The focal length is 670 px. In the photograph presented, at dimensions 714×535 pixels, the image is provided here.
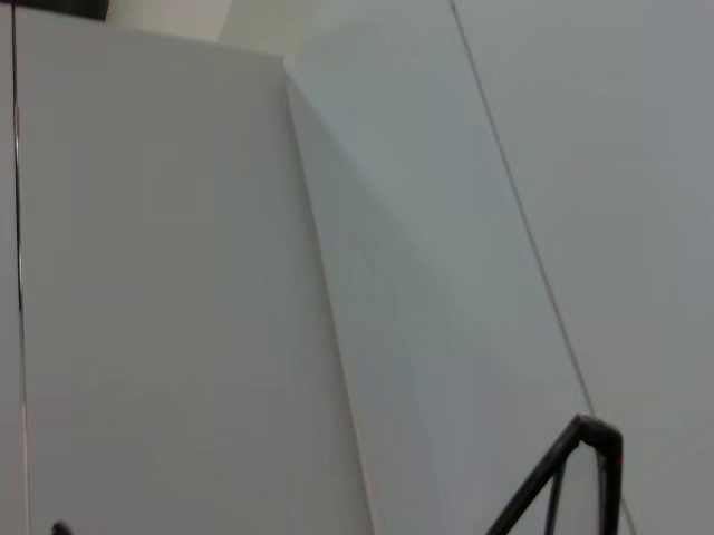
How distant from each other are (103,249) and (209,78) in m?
0.320

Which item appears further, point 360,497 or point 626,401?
point 360,497

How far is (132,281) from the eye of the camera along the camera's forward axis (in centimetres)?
84.2

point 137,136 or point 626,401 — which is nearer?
point 626,401

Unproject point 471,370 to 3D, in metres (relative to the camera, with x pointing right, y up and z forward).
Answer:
(0.107, -0.102, 0.678)

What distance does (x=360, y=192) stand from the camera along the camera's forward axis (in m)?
0.871

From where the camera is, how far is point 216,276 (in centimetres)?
89.6

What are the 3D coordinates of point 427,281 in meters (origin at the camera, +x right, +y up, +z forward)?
(0.070, -0.014, 0.742)

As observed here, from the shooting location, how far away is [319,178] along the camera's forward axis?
0.980 m

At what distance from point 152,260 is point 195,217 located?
0.087 m

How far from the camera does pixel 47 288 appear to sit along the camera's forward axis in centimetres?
79.4

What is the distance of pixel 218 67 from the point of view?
3.352 ft

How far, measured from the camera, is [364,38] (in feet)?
2.822

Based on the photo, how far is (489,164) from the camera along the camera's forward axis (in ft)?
2.145

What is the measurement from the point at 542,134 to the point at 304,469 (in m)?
0.515

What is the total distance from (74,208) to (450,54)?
1.608 feet

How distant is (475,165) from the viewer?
671 millimetres

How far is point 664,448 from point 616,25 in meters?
0.321

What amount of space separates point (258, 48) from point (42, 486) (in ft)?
2.521

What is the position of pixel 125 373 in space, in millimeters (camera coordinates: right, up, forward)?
(-282, -124, 801)

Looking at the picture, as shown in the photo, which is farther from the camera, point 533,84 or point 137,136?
point 137,136
